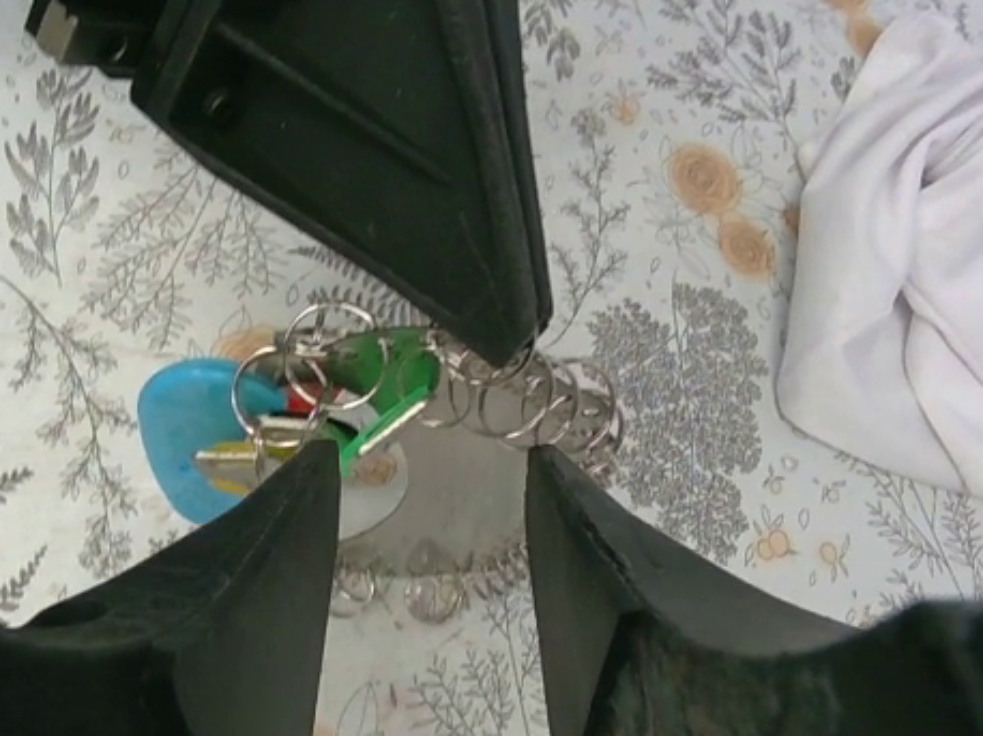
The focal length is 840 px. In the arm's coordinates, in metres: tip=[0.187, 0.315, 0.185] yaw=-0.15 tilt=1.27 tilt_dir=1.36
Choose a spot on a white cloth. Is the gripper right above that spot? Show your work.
White cloth: pixel (949, 340)
Spot straight below the gripper: (337, 588)
Gap right in the image: about 0.277 m
Gap up in the image: about 0.119 m
Image right, in the arm's axes = (cos(yaw), sin(yaw)) = (cos(-0.15), sin(-0.15)) = (0.989, -0.149)
Image up, in the arm's axes = (-sin(yaw), cos(yaw)) = (0.149, 0.989)
Move = gap right * image right + gap up * image up = 0.277 * (0.989, -0.149) + 0.119 * (0.149, 0.989) = (0.292, 0.076) m
Target = tip + move = (0.187, 0.315) + (0.292, 0.076) = (0.479, 0.391) m
Length of the move = sqrt(0.292^2 + 0.076^2) = 0.302 m
Lined up (within 0.02 m)? 0.302 >= 0.02, so no
